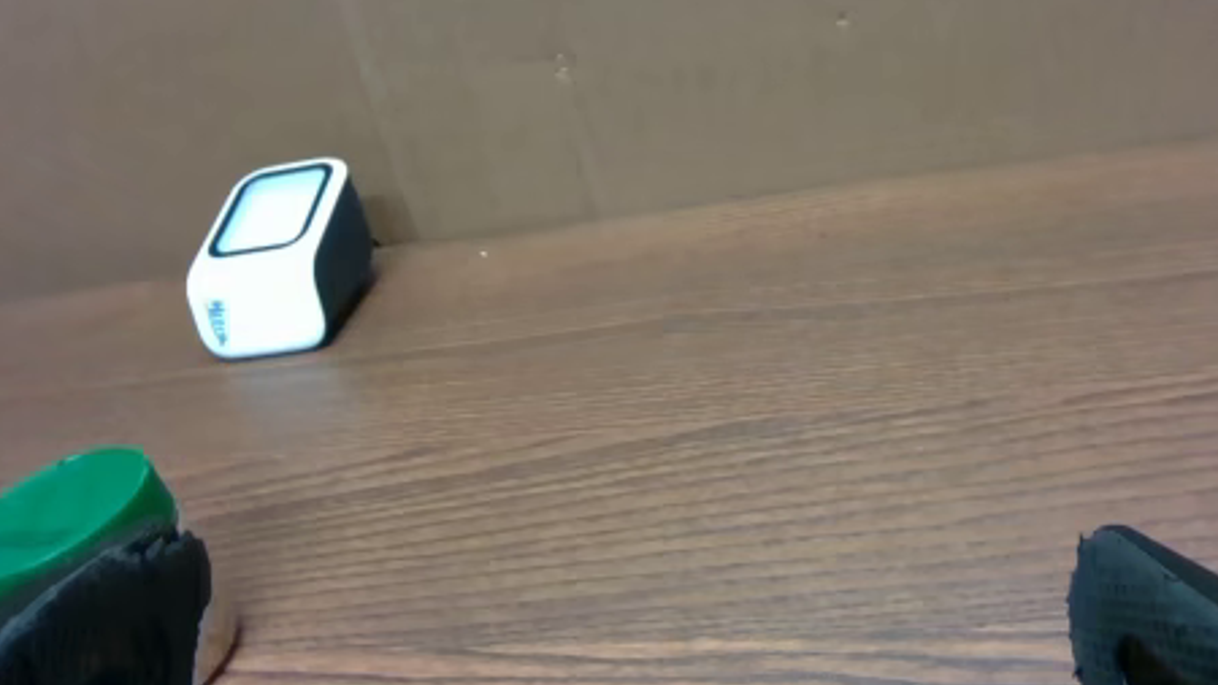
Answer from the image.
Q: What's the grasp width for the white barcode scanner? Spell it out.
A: Twelve centimetres
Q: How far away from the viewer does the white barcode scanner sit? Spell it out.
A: Fifty-four centimetres
